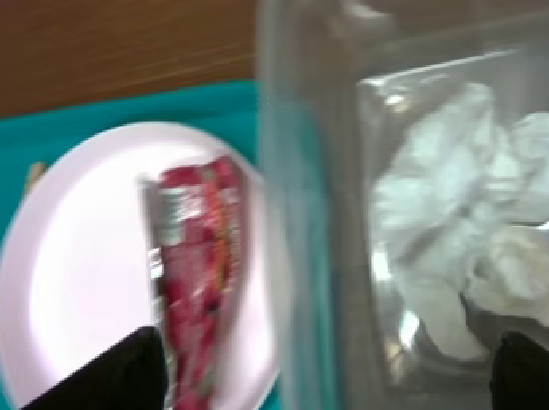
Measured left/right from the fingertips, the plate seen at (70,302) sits 15 cm to the left.
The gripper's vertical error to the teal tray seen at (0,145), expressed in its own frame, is 6 cm down.
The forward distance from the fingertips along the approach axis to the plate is 17 cm.
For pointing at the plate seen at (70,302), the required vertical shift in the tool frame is down.
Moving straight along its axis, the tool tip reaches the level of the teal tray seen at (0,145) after 26 cm.
